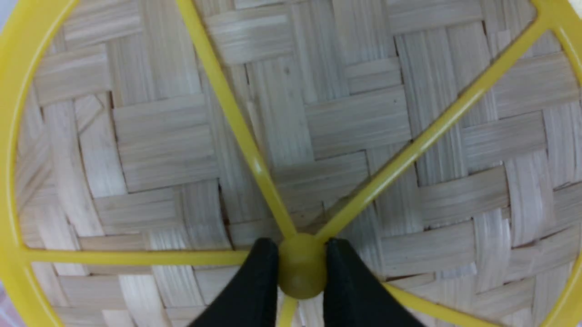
camera-to-surface at 258,289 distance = 87 mm
camera-to-surface at 268,44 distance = 128 mm
camera-to-surface at 291,80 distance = 130 mm
camera-to-surface at 178,152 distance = 132 mm
camera-to-surface at 217,271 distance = 134 mm
camera-to-surface at 235,71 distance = 130 mm
